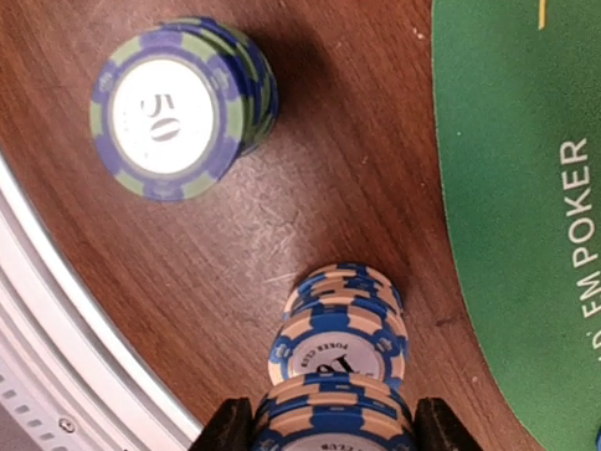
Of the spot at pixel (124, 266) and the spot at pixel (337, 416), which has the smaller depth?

the spot at pixel (337, 416)

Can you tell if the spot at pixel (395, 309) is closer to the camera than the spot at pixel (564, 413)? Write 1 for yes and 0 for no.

1

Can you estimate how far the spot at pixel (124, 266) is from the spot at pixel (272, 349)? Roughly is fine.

3 inches

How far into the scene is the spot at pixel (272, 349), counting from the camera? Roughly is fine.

5 inches

